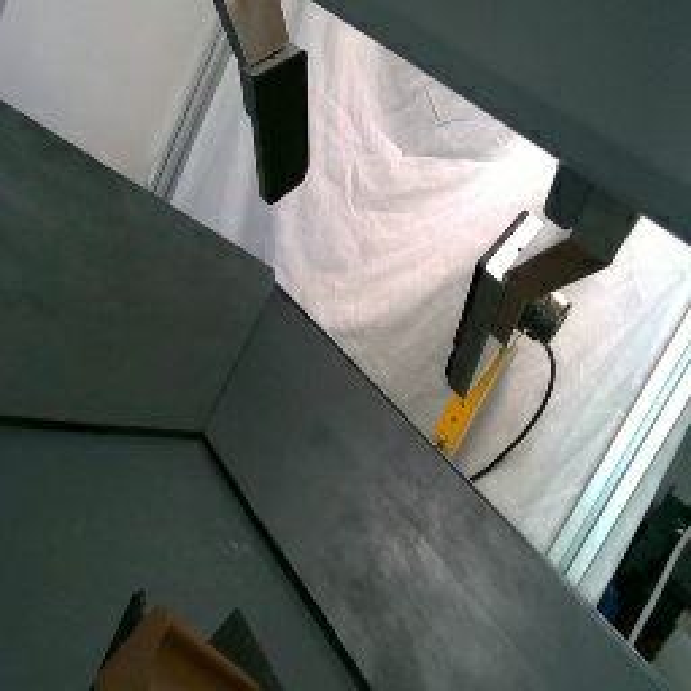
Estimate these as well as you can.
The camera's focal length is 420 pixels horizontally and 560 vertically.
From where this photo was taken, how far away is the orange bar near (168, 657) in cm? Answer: 16.2 centimetres
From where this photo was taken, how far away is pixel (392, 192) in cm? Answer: 70.7 centimetres
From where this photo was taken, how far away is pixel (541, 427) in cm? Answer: 54.5 centimetres
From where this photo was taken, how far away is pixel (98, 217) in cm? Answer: 42.6 centimetres
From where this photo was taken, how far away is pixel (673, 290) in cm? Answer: 49.9 centimetres
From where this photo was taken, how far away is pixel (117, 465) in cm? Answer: 39.3 centimetres
